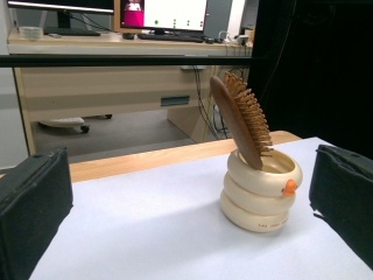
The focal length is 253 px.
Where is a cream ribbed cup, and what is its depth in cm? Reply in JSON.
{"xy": [261, 197], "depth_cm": 33.6}
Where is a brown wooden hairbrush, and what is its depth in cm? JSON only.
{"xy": [242, 118], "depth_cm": 28.3}
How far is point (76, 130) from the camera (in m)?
2.010
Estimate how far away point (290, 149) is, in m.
0.622
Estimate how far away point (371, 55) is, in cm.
118.8
